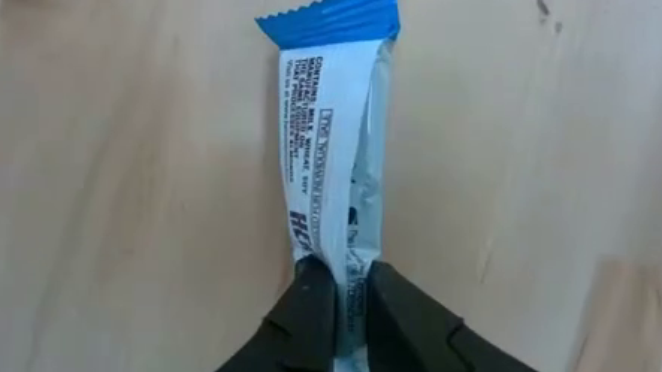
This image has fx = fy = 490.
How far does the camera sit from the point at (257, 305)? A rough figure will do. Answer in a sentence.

The estimated depth of the point at (257, 305) from the camera is 5 inches.

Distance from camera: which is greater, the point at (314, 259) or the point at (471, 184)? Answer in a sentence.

Comparing the point at (314, 259) with the point at (471, 184), the object at greater depth is the point at (471, 184).

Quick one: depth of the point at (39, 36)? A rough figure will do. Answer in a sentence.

Relative to the camera, the point at (39, 36) sits at a depth of 4 inches.

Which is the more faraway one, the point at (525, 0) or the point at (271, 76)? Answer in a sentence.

Of the two, the point at (525, 0) and the point at (271, 76), the farther is the point at (525, 0).

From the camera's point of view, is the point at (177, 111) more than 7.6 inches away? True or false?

False.

